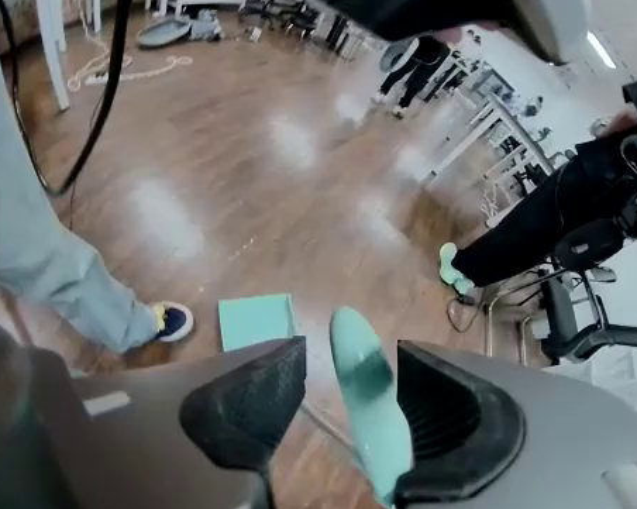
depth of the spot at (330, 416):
58.0 centimetres
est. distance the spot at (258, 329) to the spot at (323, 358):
22.4 centimetres
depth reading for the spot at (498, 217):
132.3 centimetres
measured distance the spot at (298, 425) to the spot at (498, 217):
186.2 centimetres
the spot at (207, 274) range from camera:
64.1 centimetres
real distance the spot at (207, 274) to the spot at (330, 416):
57.4 centimetres
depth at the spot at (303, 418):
56.1 centimetres
